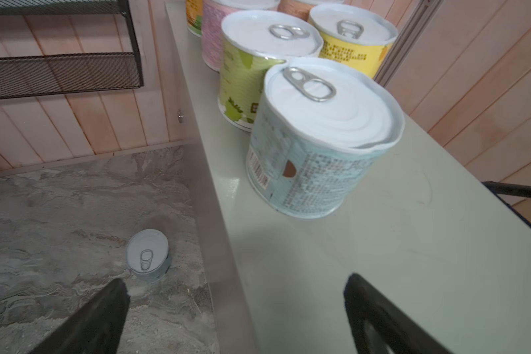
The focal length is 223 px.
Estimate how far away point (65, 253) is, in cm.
44.0
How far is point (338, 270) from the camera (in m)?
0.127
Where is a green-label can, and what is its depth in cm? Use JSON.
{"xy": [241, 70], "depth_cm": 15.5}
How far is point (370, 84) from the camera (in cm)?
13.5
